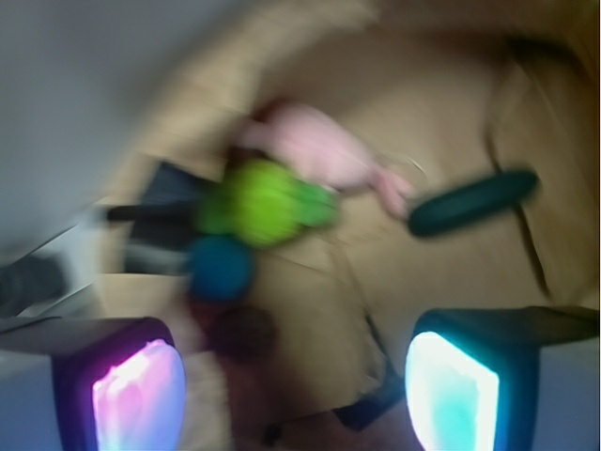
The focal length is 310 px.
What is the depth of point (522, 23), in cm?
13.0
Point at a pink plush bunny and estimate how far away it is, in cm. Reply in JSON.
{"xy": [293, 132], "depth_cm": 14.9}
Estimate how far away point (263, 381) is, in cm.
19.5
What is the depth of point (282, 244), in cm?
19.1
